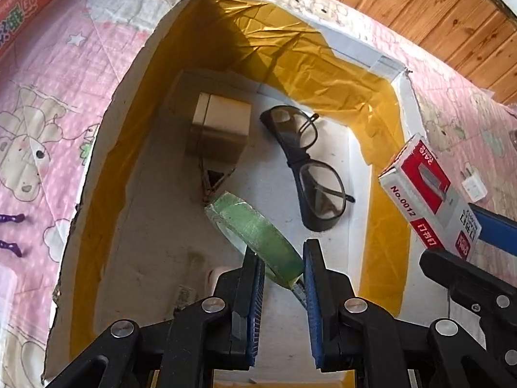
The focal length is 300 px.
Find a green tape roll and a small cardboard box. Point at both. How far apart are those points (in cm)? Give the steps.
Green tape roll: at (246, 228), depth ≈ 10.1 cm
Small cardboard box: at (415, 182), depth ≈ 12.5 cm
Difference in the image plane ≈ 7.4 cm
Depth difference = 12.5 - 10.1 = 2.4 cm
Total distance = √(difference in the image plane² + depth difference²) = √(7.4² + 2.4²) = 7.8 cm
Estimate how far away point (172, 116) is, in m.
0.281
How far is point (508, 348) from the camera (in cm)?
7.7
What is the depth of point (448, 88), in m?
0.562
